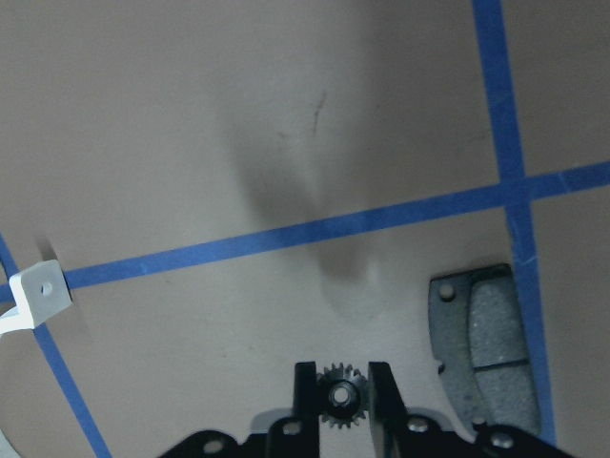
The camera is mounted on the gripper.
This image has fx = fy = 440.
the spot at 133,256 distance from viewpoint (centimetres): 21
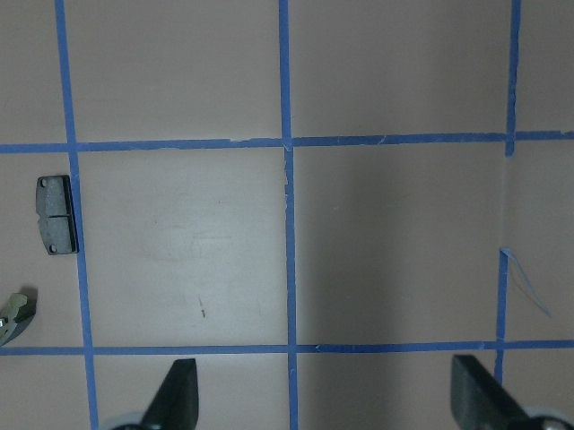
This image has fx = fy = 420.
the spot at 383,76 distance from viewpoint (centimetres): 44
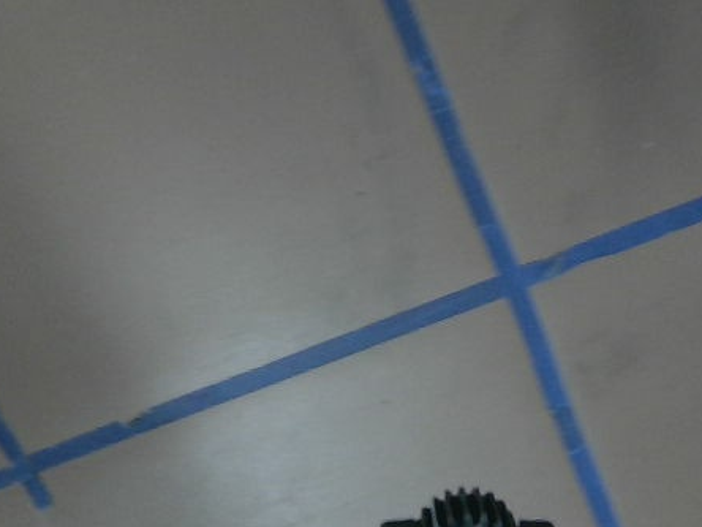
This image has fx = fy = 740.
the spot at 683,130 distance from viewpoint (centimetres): 29
